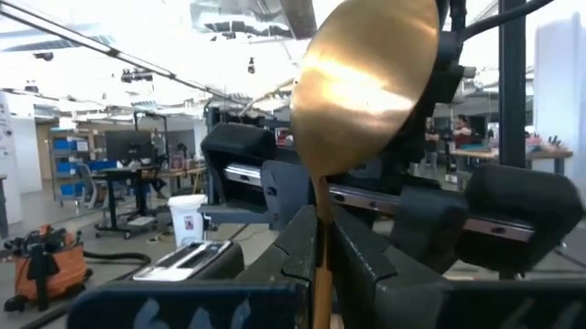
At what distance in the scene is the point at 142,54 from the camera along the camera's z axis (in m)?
4.398

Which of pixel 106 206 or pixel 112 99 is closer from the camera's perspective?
pixel 106 206

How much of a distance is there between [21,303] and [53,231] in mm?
544

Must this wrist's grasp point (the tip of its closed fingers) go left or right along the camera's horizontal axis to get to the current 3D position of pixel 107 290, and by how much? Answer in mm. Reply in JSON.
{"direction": "left", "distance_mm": 32}

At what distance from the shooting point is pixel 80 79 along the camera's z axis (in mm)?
5075

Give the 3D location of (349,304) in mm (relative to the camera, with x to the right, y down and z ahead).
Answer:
(13, 35, 74)

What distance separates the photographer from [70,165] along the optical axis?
195.48 inches

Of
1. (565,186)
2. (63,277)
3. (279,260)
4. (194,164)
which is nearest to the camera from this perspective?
(279,260)

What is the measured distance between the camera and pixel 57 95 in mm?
5066

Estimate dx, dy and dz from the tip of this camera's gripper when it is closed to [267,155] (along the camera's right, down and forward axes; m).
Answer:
(-0.027, -0.026, 0.072)

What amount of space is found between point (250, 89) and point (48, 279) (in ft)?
12.292

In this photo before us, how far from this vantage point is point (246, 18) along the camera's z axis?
155.86 inches

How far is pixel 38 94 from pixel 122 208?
2609 millimetres

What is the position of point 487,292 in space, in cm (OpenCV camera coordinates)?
(2.3, 1.5, 3.5)

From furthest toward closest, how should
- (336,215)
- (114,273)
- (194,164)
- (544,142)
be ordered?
1. (194,164)
2. (544,142)
3. (114,273)
4. (336,215)

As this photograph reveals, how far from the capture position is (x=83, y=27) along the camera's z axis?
378.1 cm

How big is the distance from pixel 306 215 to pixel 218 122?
1.129 m

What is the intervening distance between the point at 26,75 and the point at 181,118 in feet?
8.034

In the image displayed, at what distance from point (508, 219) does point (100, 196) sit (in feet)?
15.510

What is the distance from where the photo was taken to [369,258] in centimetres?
6.7

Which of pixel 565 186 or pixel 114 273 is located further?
pixel 114 273

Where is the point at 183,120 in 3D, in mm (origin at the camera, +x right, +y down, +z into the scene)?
(-1934, -814, 5107)

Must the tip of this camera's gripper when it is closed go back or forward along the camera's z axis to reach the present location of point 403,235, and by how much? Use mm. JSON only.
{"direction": "forward", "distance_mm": 38}

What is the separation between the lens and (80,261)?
2481 mm

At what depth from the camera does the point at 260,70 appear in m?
4.994

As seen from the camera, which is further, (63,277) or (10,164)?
(10,164)

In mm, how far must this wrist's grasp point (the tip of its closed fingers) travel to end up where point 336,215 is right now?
15
